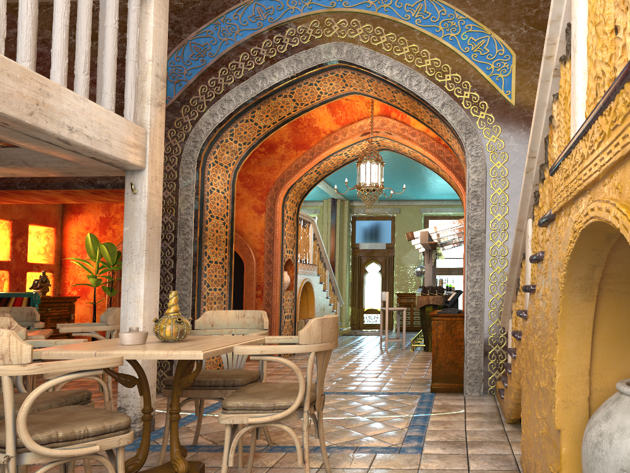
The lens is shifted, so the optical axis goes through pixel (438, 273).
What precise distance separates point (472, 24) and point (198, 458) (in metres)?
5.95

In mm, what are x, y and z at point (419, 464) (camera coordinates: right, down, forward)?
(-145, 1471, 4051)

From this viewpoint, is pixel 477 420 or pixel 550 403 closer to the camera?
pixel 550 403

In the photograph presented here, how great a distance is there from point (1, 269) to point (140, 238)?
6364mm

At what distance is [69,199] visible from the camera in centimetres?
783

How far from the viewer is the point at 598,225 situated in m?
1.92

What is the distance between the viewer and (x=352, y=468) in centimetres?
397

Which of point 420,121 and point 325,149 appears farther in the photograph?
point 325,149

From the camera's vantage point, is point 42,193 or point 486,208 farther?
point 42,193

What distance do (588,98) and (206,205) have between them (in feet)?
20.6

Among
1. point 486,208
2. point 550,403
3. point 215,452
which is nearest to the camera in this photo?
point 550,403

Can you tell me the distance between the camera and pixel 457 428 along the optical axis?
16.7ft

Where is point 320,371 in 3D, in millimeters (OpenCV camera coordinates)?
(-787, 642, 3454)

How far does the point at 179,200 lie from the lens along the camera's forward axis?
6.92m

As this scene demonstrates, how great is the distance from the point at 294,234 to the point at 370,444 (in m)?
7.32

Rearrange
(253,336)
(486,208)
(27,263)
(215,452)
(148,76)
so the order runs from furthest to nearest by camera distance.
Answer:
(27,263) > (486,208) > (148,76) > (215,452) > (253,336)

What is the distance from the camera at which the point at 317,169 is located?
10612 mm

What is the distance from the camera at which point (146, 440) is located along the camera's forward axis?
3407 mm

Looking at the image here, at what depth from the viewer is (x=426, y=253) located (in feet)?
41.3

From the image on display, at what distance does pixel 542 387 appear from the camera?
3.01m

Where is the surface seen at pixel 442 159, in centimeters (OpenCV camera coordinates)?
(-1, -220, 1011)

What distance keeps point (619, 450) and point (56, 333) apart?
10740 mm

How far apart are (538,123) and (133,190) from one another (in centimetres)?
373
